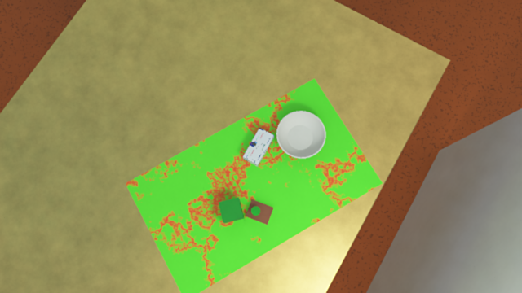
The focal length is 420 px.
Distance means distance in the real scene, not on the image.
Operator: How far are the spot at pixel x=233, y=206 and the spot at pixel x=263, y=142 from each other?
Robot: 7.4 in
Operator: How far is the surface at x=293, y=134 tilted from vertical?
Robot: 89 deg
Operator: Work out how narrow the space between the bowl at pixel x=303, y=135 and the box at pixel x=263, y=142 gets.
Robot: 0.3 in
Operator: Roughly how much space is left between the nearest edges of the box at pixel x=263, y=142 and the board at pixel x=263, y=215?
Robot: 3.5 in
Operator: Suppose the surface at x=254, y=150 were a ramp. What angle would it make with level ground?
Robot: 0 deg
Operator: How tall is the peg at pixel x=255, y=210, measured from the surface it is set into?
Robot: 0.6 in
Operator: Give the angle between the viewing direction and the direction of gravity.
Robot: 13 deg
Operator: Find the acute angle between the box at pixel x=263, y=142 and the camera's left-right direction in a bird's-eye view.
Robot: 61 deg
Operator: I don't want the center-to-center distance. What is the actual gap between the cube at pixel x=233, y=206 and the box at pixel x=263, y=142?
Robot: 3.9 in
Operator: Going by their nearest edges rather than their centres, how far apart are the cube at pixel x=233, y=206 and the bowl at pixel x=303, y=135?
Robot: 6.7 in
